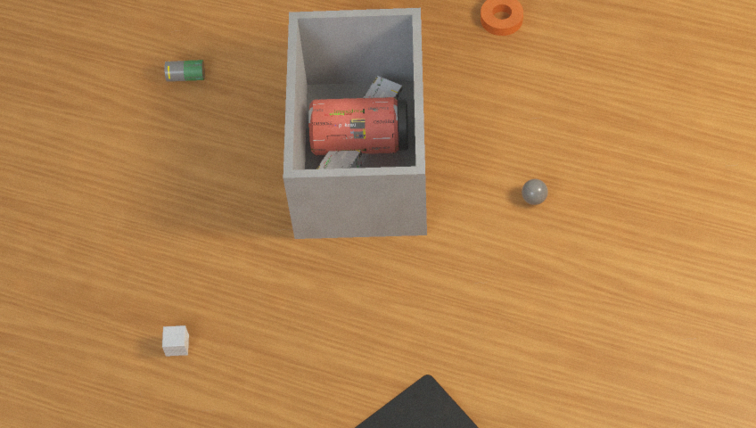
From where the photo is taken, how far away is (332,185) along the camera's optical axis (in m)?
1.95

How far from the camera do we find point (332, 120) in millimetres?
2082

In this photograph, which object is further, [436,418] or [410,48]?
[410,48]

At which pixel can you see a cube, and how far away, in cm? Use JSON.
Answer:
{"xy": [175, 341], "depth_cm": 196.0}

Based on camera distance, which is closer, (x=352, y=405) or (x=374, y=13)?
(x=352, y=405)

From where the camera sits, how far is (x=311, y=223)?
2037mm

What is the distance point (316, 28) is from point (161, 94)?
300 mm

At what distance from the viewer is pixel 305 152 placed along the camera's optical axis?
2.15m

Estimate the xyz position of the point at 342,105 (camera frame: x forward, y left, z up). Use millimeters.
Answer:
(2093, 54, 165)

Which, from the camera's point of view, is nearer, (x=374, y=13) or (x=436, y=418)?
(x=436, y=418)

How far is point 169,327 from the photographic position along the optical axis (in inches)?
77.61

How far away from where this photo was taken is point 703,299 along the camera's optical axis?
6.538 feet

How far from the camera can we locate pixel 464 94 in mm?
2202

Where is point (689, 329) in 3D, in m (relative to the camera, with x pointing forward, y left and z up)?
(1.969, -0.447, -0.165)

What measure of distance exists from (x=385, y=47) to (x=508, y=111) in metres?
0.22

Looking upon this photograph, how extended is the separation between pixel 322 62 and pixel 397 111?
168 mm

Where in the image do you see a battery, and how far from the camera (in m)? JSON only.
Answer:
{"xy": [184, 70], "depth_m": 2.215}

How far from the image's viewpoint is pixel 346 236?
207.1cm

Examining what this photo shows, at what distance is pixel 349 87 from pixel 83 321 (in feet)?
1.85
